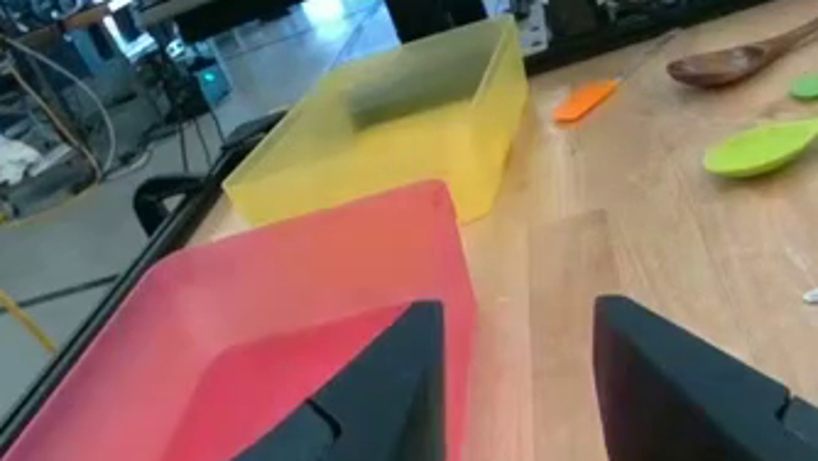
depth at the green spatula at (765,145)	45.2 cm
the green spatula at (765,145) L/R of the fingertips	right
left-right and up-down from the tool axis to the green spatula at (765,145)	17.6 cm to the right, 7.7 cm down
